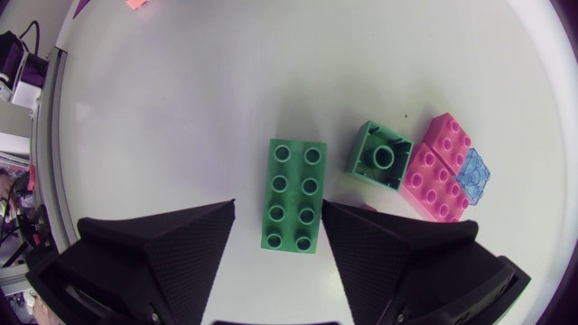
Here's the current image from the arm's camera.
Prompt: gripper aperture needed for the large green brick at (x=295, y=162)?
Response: 3.1 centimetres

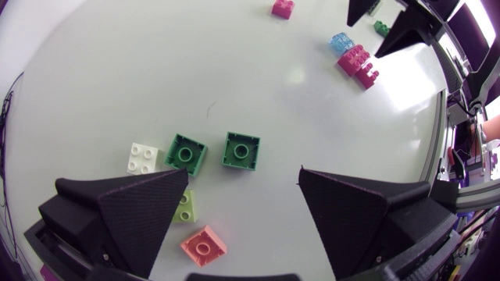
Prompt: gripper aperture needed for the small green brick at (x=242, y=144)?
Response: 3.2 centimetres

